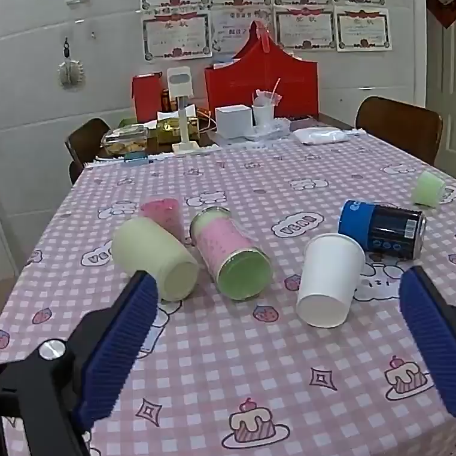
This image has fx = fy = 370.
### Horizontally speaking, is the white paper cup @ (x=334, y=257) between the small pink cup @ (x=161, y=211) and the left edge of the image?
no

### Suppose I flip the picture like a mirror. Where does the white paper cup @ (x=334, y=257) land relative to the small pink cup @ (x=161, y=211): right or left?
left

